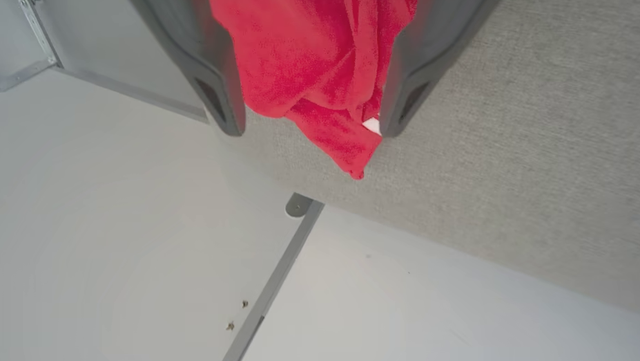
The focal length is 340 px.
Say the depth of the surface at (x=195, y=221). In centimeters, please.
I'd say 62.8 centimeters.
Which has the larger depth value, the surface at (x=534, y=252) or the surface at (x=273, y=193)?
I'd go with the surface at (x=273, y=193).
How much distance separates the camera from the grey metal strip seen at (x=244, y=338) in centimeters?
Its depth is about 47.2 centimeters.
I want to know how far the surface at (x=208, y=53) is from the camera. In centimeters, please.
About 8.3 centimeters.
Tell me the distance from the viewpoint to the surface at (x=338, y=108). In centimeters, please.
It's 22.9 centimeters away.
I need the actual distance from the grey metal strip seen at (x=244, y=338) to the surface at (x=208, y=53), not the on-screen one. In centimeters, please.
Looks like 47.1 centimeters.
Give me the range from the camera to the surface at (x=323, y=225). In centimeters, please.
Its depth is about 58.6 centimeters.
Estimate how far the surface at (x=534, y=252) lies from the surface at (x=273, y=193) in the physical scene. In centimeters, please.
Around 47.6 centimeters.
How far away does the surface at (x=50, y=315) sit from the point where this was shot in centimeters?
The depth is 50.0 centimeters.
